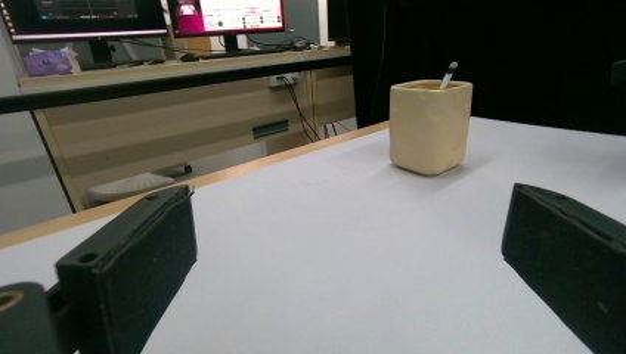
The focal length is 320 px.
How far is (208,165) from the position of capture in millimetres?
2299

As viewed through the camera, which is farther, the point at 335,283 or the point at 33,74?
the point at 33,74

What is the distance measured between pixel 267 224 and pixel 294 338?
146 mm

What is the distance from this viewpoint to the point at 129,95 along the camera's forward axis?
39.95 inches

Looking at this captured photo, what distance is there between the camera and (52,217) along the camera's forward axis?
1199 mm

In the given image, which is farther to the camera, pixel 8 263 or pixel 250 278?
pixel 8 263

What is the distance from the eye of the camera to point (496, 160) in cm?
44.7

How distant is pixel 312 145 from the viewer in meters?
0.64

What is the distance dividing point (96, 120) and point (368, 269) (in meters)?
1.34

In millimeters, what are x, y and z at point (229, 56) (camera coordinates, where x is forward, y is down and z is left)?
(1618, -611, 426)

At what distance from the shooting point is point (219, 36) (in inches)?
68.00

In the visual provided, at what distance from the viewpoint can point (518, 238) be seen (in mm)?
86

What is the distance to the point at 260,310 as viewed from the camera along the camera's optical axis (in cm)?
22.5

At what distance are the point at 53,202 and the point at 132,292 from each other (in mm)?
1465

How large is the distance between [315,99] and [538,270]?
1761 millimetres

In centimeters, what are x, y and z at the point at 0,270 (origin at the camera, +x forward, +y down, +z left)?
(29.1, 8.5, 28.6)

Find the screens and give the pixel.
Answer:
(226,15)

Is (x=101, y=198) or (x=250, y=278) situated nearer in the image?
(x=250, y=278)
